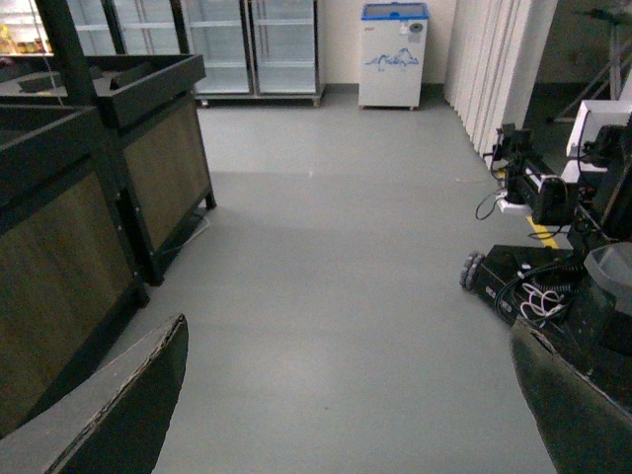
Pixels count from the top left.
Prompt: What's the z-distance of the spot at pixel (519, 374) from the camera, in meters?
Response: 0.095 m

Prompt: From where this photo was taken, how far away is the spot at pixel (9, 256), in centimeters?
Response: 85.5 cm

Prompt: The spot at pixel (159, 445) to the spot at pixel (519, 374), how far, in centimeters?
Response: 8.6 cm

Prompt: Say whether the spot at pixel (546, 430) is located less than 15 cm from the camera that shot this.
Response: yes

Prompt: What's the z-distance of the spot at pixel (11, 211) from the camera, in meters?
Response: 0.861 m

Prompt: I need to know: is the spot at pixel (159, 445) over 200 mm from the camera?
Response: no

